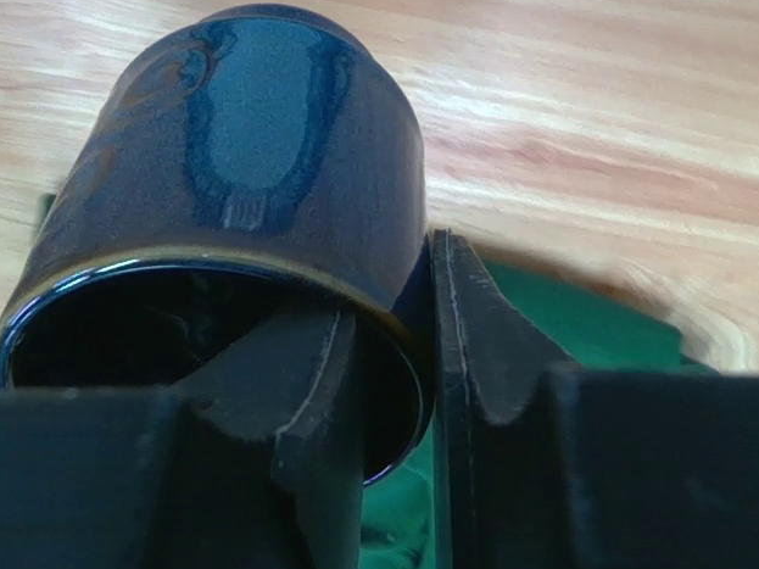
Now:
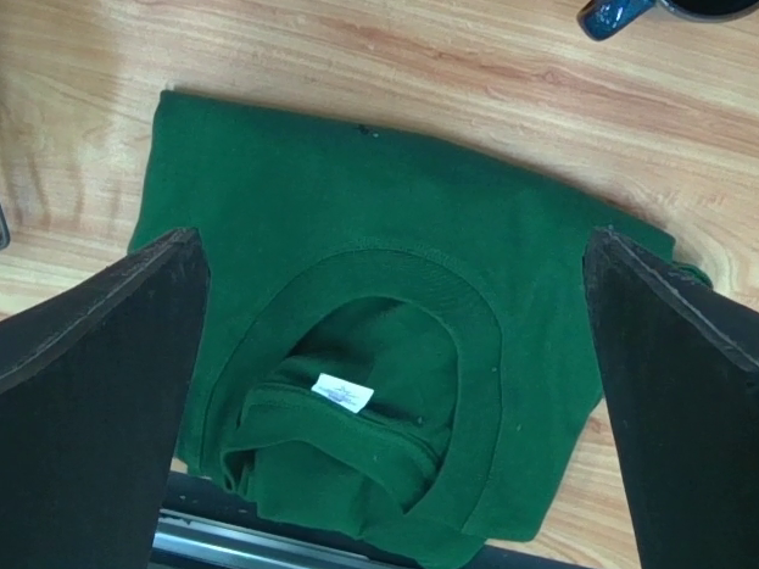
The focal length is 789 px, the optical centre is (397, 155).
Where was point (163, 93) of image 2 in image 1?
[46, 191]
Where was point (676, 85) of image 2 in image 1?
[690, 155]
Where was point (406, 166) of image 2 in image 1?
hidden
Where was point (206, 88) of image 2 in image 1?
hidden
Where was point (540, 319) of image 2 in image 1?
hidden
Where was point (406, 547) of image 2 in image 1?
out of view
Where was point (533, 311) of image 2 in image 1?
hidden
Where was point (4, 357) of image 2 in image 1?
on the gripper
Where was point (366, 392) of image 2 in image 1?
hidden
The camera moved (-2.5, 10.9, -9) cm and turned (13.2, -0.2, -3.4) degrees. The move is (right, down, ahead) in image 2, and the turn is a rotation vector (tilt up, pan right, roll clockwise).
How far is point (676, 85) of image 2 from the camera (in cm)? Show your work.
Same point in image 1: (690, 155)
Lens distortion: small
Without the rotation = (690, 155) rotated by (-13.2, 0.2, 3.4) degrees = (696, 358)
Shift in y = 358 - 85 = 273 px
Pixels from centre = 358 - 155 = 203 px
Depth = (focal length * move down - pixels from centre * move ahead) / shift = (789 * 10.9 - 203 * (-9)) / 273 = (8600.1 - (-1827)) / 273 = 10427.1 / 273 = 38.2 cm
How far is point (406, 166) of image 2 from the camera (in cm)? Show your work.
Same point in image 1: hidden, so can't triangulate
Estimated depth ≈ 37.1 cm
